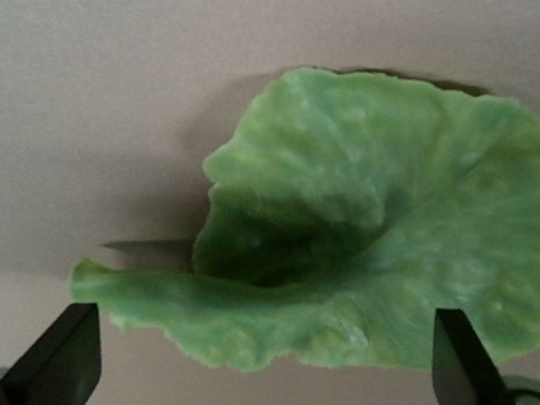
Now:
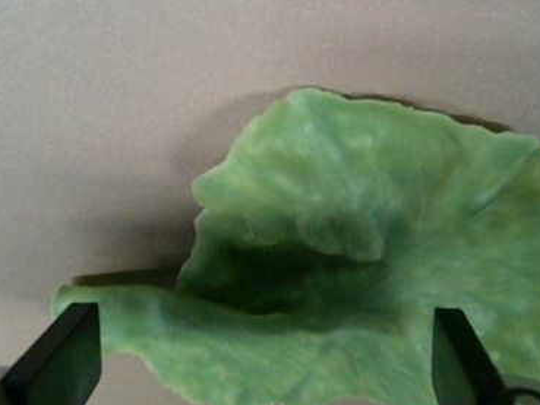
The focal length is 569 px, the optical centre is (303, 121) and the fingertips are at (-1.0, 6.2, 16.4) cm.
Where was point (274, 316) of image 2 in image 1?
[285, 286]
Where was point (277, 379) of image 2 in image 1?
[290, 335]
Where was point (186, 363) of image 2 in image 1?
[204, 332]
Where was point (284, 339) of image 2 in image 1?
[296, 303]
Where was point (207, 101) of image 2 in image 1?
[215, 79]
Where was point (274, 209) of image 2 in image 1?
[280, 182]
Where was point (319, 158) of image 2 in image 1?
[318, 132]
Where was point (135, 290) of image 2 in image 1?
[148, 274]
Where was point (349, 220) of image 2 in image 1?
[349, 188]
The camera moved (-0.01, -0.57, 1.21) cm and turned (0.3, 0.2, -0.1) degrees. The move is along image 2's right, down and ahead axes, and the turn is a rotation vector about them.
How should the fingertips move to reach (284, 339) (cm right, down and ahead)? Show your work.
In image 1: (296, 303)
Lens distortion: small
Corrected for the turn = (296, 303) rotated by (-0.3, -0.2, 0.1) degrees = (294, 306)
Shift in y = 306 - 339 = -33 px
Pixels from centre = 306 - 121 = 185 px
Depth = (focal length * move down - pixels from centre * move ahead) / shift = (569 * (-0.57) - 185 * 1.21) / (-33) = (-324.33 - 223.85) / (-33) = -548.18 / (-33) = 16.6 cm
Right of the camera = (x - centre x) * depth / focal length = (284 - 303) * 16.6 / 569 = -0.6 cm
Down from the camera = (y - centre y) * depth / focal length = (339 - 121) * 16.6 / 569 = 6.4 cm
From the fingertips = (right, down, depth) - fingertips = (-0.6, 6.4, 16.6) - (-1.0, 6.2, 16.4) = (0.4, 0.2, 0.2) cm
Between the fingers? yes
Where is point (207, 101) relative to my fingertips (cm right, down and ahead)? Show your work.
In image 1: (215, 79)
Lens distortion: small
Corrected for the turn = (215, 79) rotated by (-0.3, -0.2, 0.1) degrees = (213, 82)
Shift in y = 82 - 101 = -19 px
Pixels from centre = 82 - 121 = -39 px
Depth = (focal length * move down - pixels from centre * move ahead) / shift = (569 * (-0.57) - (-39) * 1.21) / (-19) = (-324.33 - (-47.19)) / (-19) = -277.14 / (-19) = 14.6 cm
Right of the camera = (x - centre x) * depth / focal length = (207 - 303) * 14.6 / 569 = -2.5 cm
Down from the camera = (y - centre y) * depth / focal length = (101 - 121) * 14.6 / 569 = -0.5 cm
From the fingertips = (right, down, depth) - fingertips = (-2.5, -0.5, 14.6) - (-1.0, 6.2, 16.4) = (-1.5, -6.7, -1.8) cm
Between the fingers? no
